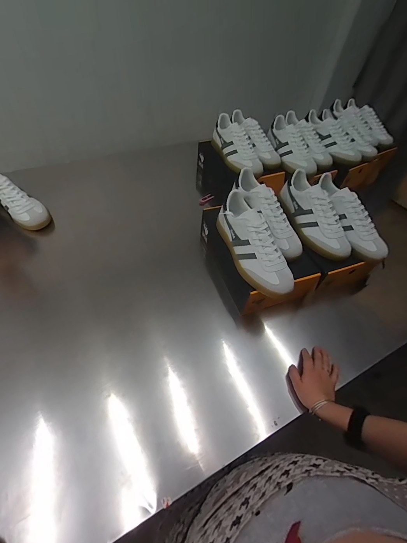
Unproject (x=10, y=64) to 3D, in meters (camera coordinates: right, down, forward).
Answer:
(-0.884, -0.947, 1.150)

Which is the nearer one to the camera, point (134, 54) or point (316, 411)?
point (316, 411)

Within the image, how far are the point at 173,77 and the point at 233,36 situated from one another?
34.9cm

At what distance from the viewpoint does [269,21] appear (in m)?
0.806

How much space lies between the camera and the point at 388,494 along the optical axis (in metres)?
0.211

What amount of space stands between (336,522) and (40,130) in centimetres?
172.4

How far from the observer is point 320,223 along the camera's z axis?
674 mm

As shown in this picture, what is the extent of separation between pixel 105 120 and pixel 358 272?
1416 mm

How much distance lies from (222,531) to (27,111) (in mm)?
1708

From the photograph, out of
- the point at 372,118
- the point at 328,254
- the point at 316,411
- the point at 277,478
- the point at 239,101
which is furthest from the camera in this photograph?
the point at 372,118

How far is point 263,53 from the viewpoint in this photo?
2.834ft

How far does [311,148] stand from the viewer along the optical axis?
94.7 centimetres

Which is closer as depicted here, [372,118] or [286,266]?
[286,266]

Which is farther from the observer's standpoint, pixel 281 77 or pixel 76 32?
pixel 76 32

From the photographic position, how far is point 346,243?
2.242 feet

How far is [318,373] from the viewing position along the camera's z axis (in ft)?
1.834

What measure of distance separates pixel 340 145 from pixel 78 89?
1.285 metres

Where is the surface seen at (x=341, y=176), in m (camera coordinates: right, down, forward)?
(0.539, -0.369, 0.977)

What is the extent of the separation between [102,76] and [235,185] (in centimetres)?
107.2

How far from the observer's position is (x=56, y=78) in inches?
48.28

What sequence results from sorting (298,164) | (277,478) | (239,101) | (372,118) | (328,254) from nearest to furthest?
(277,478)
(328,254)
(298,164)
(239,101)
(372,118)

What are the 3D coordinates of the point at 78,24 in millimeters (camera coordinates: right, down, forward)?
(-563, -1115, 1132)

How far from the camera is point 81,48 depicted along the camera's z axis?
118.6cm
